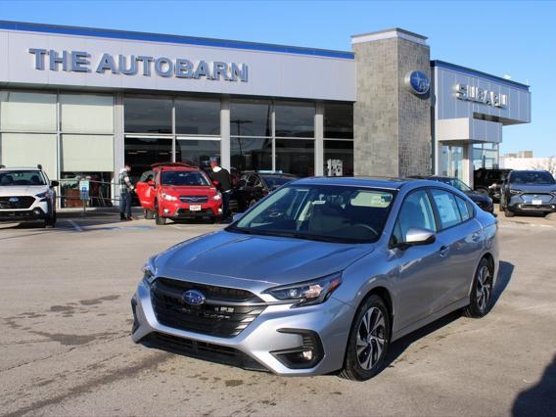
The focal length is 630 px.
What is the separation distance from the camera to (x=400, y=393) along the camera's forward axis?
4.53m

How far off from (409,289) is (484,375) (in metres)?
0.90

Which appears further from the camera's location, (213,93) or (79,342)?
(213,93)

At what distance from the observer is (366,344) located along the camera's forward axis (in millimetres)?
4670

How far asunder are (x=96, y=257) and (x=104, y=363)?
20.4ft

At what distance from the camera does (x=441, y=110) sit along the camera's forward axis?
32265 mm

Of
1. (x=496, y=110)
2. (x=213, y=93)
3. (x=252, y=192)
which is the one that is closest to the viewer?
(x=252, y=192)

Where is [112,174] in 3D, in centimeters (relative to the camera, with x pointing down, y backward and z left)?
(-136, -2519, 666)

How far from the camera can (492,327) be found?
656 centimetres

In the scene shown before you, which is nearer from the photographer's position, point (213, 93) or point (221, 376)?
point (221, 376)

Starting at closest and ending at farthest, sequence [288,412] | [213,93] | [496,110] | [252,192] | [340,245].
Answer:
[288,412] < [340,245] < [252,192] < [213,93] < [496,110]

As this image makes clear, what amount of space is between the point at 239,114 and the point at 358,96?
5.76 meters

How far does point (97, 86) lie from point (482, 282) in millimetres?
20002

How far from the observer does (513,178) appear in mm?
21580

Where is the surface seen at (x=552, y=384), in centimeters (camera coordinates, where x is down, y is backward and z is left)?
(139, -493, -217)

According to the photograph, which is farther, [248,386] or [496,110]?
[496,110]

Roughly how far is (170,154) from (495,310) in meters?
20.5

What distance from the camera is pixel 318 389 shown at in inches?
180

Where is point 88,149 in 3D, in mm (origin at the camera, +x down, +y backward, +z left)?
(-2343, -24822, 7493)

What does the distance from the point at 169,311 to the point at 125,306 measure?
9.49 feet

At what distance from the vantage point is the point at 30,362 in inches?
203

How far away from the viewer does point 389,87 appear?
94.2 feet

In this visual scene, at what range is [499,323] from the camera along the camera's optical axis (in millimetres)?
6747
